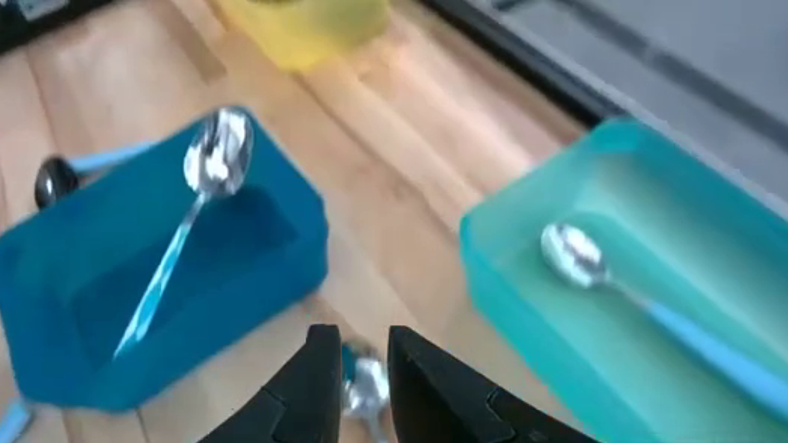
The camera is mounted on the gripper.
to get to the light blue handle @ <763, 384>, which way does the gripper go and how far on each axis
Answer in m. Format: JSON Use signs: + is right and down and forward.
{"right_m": 0.20, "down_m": 0.08, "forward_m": 0.11}
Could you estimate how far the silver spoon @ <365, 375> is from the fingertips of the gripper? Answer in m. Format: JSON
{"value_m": 0.17}
